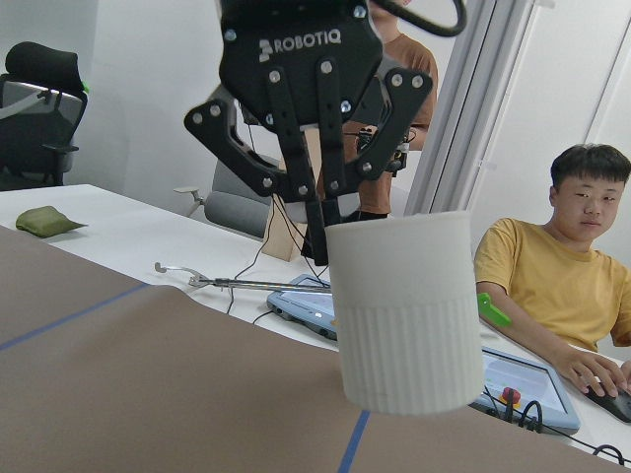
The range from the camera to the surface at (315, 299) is 1.020 metres.
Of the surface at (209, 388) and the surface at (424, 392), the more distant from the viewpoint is the surface at (209, 388).
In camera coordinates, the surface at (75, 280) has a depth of 0.703 metres.
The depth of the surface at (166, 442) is 0.437 metres.
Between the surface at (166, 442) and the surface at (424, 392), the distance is 0.321 metres.
